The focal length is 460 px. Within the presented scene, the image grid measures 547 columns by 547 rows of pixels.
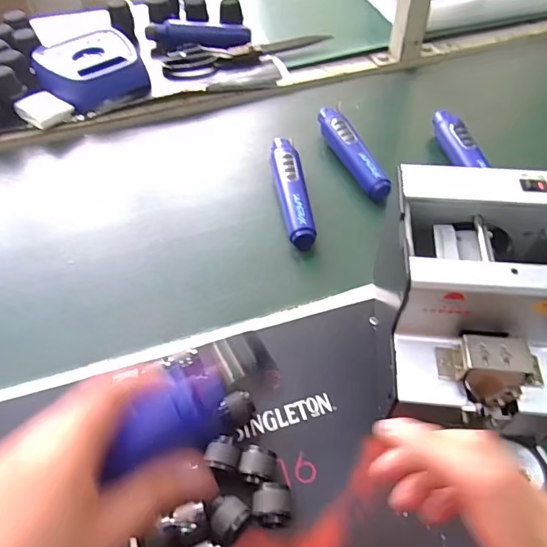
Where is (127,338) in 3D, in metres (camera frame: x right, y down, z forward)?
(-0.157, 0.069, 0.488)

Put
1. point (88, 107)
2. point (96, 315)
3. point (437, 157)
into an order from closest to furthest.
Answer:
point (96, 315), point (437, 157), point (88, 107)

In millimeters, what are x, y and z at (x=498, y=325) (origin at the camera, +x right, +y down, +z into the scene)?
(171, 40, 346)

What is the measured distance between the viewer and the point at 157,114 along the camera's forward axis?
701 millimetres

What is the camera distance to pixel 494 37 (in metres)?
0.794

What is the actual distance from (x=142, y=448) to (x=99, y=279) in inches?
12.26

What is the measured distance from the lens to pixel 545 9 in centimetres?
82.9

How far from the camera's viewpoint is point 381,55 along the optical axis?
0.761m

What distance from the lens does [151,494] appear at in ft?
0.796

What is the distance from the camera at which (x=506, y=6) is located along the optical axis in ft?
2.625

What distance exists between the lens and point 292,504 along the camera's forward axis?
1.171 feet

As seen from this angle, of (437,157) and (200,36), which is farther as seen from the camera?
(200,36)

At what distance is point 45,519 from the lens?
0.708ft

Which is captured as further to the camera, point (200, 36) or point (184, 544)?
point (200, 36)

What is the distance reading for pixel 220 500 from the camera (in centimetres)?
33.9

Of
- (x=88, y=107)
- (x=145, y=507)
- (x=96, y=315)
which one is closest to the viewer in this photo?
(x=145, y=507)

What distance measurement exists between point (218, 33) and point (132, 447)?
2.391 ft

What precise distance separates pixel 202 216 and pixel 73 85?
322 mm

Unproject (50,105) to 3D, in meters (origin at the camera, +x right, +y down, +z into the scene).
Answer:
(-0.330, -0.249, 0.675)

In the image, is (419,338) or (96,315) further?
(96,315)

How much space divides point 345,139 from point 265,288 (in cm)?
24.1

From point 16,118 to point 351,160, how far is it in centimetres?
49.5
